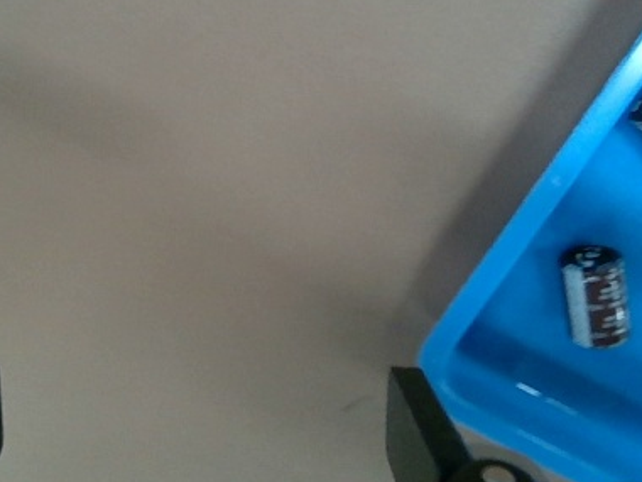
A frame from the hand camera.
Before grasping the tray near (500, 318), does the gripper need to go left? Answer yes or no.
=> No.
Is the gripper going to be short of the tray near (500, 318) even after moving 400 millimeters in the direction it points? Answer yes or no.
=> No.
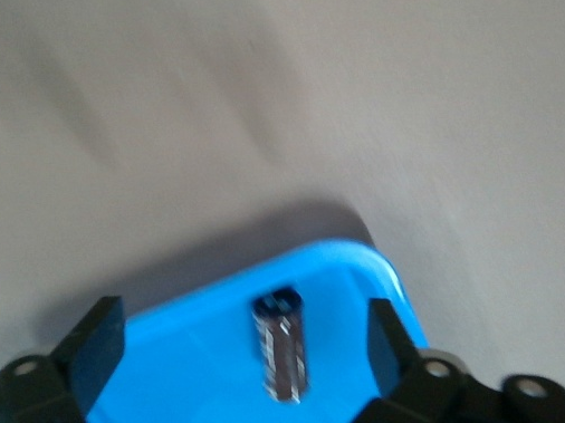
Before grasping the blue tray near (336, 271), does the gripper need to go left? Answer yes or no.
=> No.
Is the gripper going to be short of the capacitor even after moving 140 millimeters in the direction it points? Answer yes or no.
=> No.
